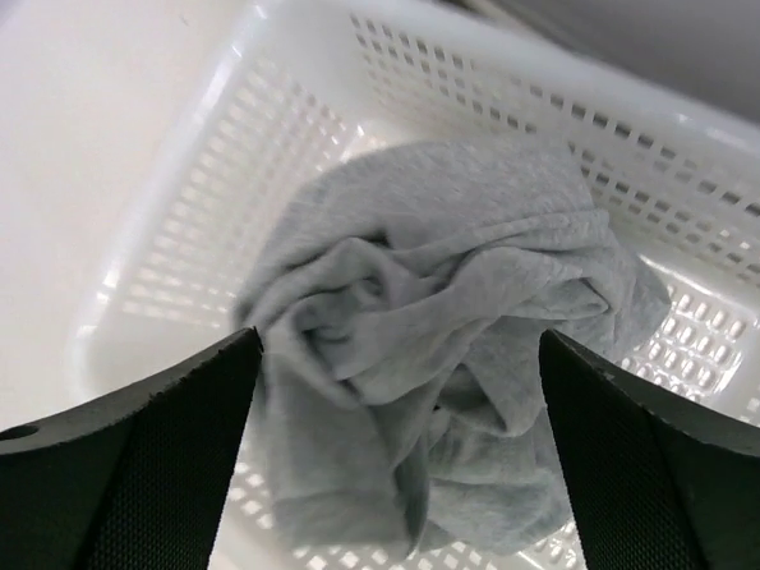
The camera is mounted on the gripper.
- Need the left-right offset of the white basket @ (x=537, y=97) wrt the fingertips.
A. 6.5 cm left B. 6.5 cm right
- B
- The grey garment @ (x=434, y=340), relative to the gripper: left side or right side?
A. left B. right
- B
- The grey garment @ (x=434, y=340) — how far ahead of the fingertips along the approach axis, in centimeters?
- 0.7 cm.
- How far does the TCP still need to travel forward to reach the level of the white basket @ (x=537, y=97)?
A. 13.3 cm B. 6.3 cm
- A
